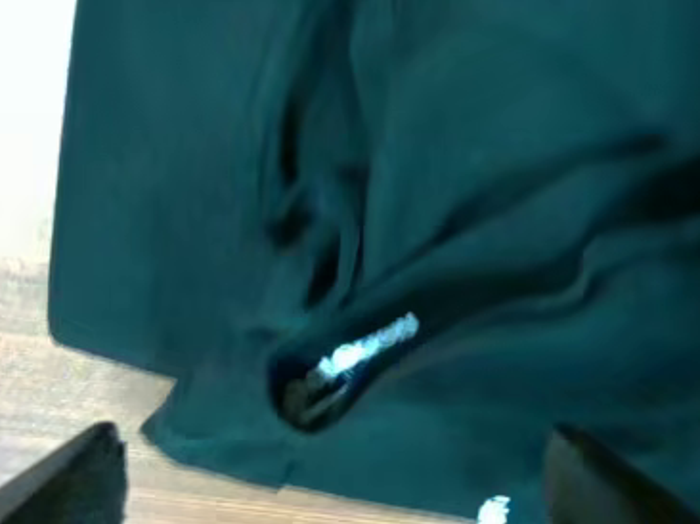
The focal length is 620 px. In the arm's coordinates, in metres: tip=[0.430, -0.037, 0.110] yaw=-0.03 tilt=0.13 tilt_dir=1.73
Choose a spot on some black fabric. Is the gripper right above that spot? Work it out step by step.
Black fabric: pixel (484, 111)
Where the gripper would land: (346, 229)
Error right in the image ≈ 0.042 m
Error up in the image ≈ 0.037 m
Image right, in the arm's axes = (cos(yaw), sin(yaw)) = (cos(-0.03), sin(-0.03)) = (1.000, -0.030)
Image up, in the arm's axes = (-sin(yaw), cos(yaw)) = (0.030, 1.000)
Move = error right × image right + error up × image up = 0.042 × (1.000, -0.030) + 0.037 × (0.030, 1.000) = (0.043, 0.036) m
Goal = tip + move = (0.430, -0.037) + (0.043, 0.036) = (0.473, -0.001) m
Length of the move = √(0.043² + 0.036²) = 0.056 m
Lined up (within 0.02 m)? 0.056 ≥ 0.02, so no
